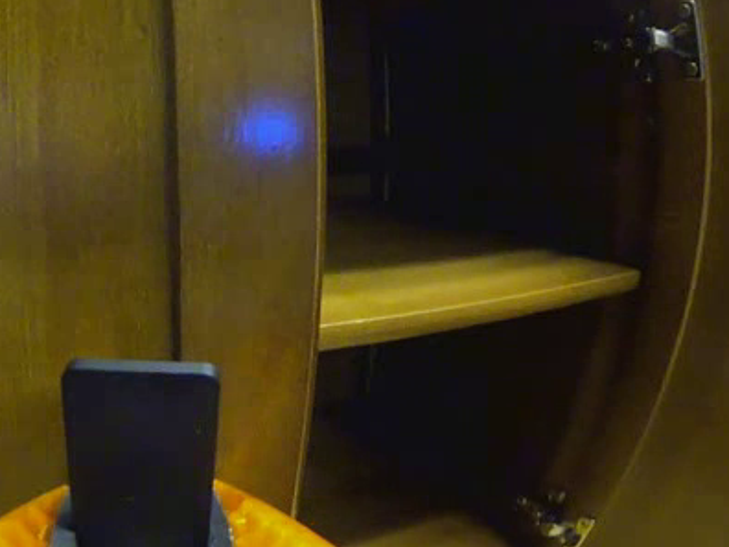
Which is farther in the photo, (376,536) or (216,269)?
(376,536)

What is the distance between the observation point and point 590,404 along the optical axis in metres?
0.394

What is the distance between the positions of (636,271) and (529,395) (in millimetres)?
155

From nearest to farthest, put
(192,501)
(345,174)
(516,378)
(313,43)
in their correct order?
(192,501)
(313,43)
(516,378)
(345,174)

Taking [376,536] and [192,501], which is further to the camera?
[376,536]

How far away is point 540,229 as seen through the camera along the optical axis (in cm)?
42.2

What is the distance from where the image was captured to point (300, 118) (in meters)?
0.149

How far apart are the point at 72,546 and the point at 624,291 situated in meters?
0.351

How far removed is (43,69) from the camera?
4.91 inches

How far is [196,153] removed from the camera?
0.143 m

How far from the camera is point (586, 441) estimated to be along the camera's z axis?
396 millimetres

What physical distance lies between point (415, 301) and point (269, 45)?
172 millimetres

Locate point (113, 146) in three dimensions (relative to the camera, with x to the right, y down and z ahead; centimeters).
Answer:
(-6.4, -3.8, 13.8)

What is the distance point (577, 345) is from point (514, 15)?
265mm

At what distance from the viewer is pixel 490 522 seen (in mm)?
484

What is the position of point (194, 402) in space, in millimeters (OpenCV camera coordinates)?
(-32, 29, 111)

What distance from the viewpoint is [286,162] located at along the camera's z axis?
151 mm

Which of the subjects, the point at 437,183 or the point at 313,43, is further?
the point at 437,183

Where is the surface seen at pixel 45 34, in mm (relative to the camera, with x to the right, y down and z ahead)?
(-77, -71, 122)

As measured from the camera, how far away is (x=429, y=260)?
363 mm

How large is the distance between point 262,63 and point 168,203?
4.9 cm

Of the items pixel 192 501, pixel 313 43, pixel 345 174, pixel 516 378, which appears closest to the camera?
pixel 192 501

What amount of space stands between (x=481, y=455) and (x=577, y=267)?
0.786 feet
